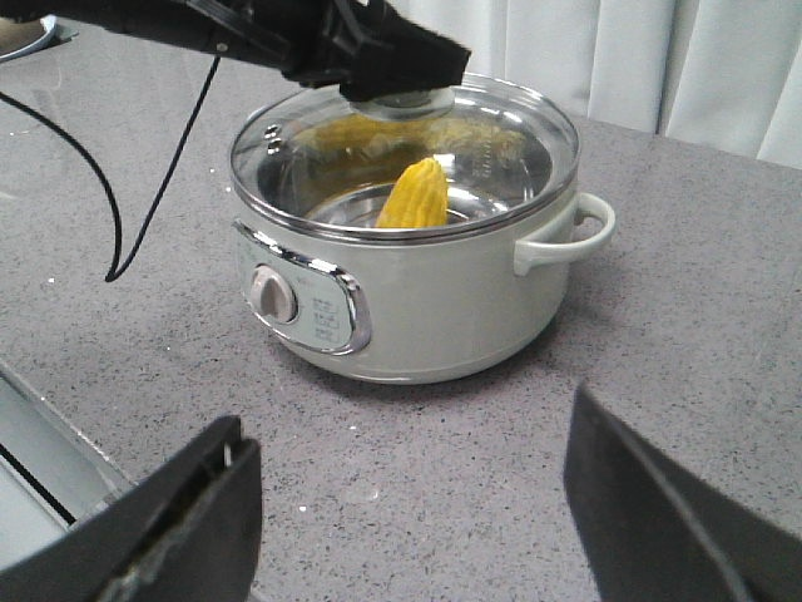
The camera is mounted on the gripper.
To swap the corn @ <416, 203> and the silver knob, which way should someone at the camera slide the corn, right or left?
Left.
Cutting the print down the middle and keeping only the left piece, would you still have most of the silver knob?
Yes.
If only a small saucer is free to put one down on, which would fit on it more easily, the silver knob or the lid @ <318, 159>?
The silver knob.
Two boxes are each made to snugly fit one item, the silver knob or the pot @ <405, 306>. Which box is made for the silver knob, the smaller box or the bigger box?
The smaller box.
